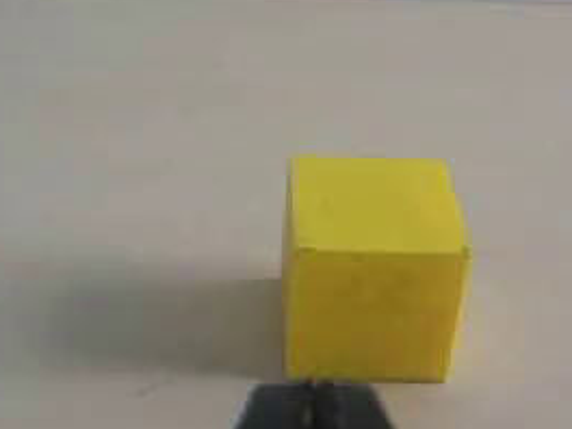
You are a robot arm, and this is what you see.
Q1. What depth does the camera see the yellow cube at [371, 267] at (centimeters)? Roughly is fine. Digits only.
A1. 36

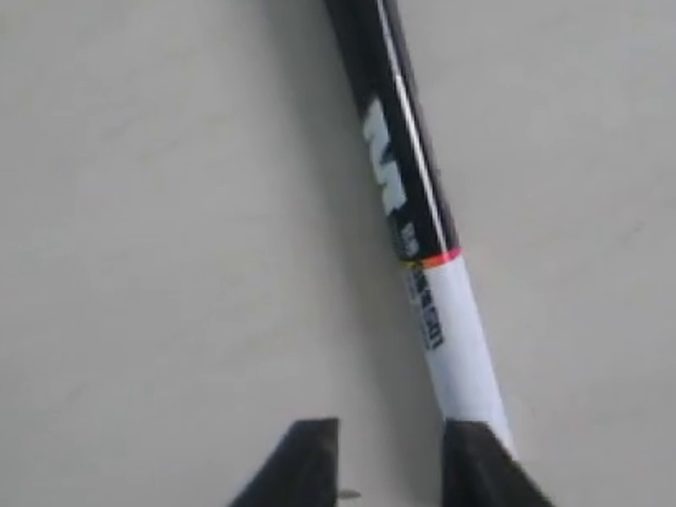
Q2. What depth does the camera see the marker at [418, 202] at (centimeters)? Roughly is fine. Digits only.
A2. 19

